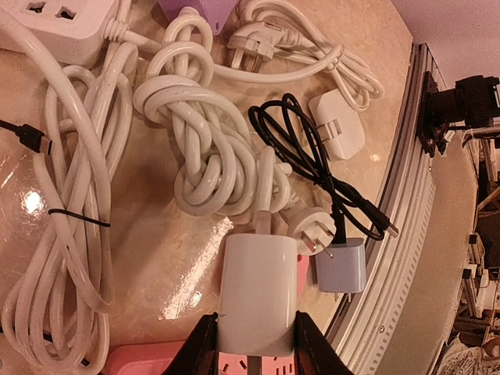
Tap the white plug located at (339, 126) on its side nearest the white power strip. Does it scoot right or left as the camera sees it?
Right
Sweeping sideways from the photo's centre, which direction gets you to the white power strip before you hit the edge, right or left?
Left
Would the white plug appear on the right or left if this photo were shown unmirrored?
Right
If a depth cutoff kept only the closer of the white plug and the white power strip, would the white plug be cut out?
Yes
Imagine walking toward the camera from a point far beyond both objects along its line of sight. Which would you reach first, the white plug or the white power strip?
The white plug
